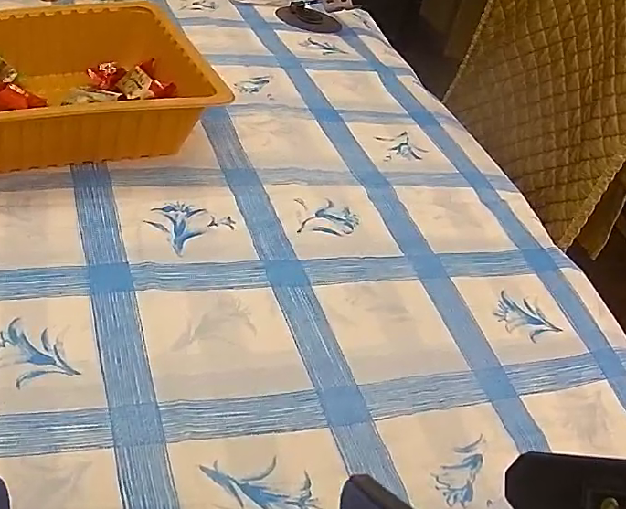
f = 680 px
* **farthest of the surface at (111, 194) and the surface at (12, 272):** surface at (111, 194)
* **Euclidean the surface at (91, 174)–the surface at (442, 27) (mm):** 2934
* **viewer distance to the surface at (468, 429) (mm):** 406
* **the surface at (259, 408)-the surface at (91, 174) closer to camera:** surface at (259, 408)
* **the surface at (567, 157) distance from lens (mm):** 1066
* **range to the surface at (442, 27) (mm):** 3130
